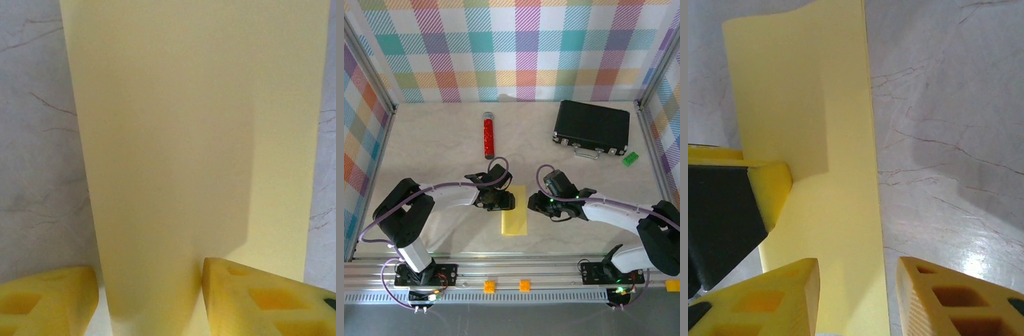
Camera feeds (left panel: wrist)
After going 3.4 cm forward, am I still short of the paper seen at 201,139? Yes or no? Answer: No.
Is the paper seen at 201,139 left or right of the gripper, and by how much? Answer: 19 mm to the right.
